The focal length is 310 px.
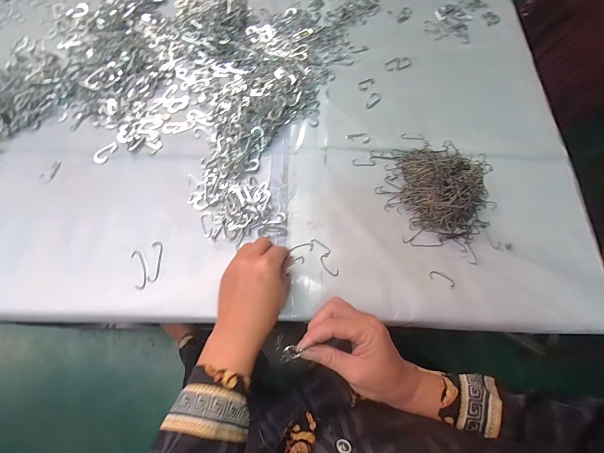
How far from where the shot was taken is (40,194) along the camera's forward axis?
0.447m

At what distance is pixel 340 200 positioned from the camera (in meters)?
0.458

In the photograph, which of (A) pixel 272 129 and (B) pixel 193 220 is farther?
(A) pixel 272 129

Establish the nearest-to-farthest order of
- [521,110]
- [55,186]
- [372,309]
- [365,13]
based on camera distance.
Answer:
1. [372,309]
2. [55,186]
3. [521,110]
4. [365,13]

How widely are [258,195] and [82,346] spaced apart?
46.05 inches

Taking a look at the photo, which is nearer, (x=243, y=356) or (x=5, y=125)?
(x=243, y=356)

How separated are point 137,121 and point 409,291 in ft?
1.593

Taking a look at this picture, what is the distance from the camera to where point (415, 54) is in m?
0.575

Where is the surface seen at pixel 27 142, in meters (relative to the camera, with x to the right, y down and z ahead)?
(-0.425, -0.130, 0.481)

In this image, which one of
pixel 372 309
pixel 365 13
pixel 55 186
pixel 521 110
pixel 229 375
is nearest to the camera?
pixel 229 375

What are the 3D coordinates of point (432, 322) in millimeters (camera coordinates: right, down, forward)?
(170, 125, 401)

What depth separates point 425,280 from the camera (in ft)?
1.375

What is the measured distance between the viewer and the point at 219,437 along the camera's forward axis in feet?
0.851

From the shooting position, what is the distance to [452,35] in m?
0.586

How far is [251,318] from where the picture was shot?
0.985 feet

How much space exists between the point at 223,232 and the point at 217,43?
348 mm

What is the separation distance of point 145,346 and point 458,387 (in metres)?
1.195

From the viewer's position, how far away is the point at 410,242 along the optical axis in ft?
1.428

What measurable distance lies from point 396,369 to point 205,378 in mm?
175

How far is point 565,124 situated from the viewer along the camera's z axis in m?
0.720

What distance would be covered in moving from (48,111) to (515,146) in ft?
2.550

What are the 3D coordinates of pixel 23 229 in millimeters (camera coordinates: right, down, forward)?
(-376, 3, 422)

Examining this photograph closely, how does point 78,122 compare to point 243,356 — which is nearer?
point 243,356
